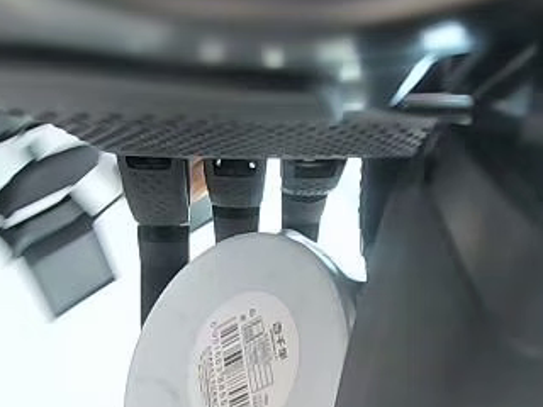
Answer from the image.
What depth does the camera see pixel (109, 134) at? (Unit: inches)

2.9 in.

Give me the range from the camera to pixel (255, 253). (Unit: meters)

Maybe 0.113 m.

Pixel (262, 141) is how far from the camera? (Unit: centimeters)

I'd estimate 7.4 cm.

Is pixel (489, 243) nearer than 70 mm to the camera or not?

Yes.

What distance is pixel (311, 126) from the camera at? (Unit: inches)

About 2.5 in from the camera.

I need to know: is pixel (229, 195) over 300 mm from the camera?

No.

